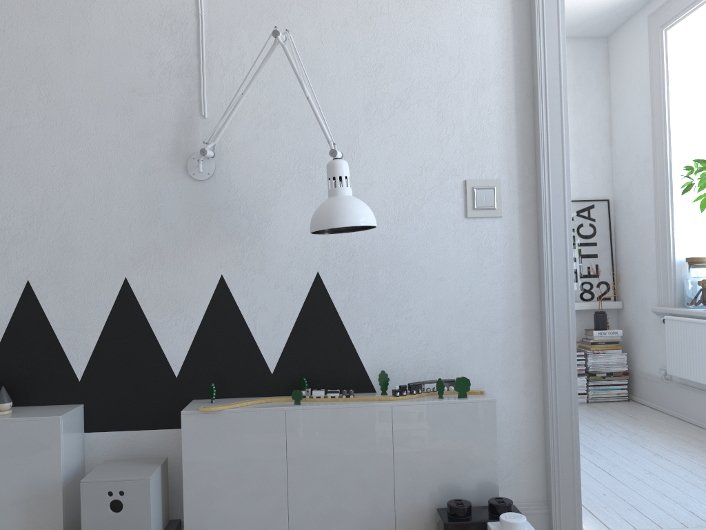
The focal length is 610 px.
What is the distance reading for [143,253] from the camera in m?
2.03

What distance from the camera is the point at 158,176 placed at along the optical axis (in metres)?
2.03

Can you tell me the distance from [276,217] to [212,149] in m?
0.30

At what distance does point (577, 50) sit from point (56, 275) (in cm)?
450

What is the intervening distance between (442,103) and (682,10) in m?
2.86

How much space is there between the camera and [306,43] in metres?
2.06

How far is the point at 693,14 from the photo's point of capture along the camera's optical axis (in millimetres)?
3942

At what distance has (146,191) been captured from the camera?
6.66ft

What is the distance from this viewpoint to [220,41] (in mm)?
2048

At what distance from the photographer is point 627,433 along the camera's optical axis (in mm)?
3796

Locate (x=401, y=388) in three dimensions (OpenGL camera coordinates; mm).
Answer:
(154, -374, -1937)

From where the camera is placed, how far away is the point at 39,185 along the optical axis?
2011 millimetres

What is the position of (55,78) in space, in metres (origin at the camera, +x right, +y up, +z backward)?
(-0.98, 0.63, -2.02)

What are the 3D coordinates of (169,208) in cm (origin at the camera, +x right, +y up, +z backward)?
(-61, 20, -203)

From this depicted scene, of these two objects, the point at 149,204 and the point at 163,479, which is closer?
the point at 163,479

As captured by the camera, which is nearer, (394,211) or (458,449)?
(458,449)

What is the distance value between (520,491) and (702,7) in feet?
11.1

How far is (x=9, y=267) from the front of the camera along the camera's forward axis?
6.57 feet

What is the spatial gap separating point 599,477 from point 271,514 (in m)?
1.87

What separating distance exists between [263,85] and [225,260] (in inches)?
23.6
